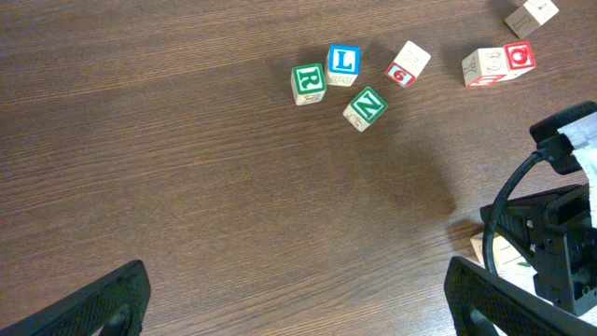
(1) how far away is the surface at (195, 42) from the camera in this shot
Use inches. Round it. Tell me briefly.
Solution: From the viewpoint of this photo, the surface at (195, 42) is 13 inches away.
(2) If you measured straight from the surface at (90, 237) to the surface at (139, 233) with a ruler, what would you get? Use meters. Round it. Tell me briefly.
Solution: Measured in 3D, the distance from the surface at (90, 237) to the surface at (139, 233) is 0.05 meters.
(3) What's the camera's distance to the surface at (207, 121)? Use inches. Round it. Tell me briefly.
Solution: The surface at (207, 121) has a depth from the camera of 13 inches.
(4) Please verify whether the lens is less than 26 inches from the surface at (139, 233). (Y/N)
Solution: Y
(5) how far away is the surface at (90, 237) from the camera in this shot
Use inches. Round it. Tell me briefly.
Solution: The surface at (90, 237) sits 12 inches from the camera.
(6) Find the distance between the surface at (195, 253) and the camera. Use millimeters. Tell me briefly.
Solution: Measured from the camera, the surface at (195, 253) is 303 millimeters away.
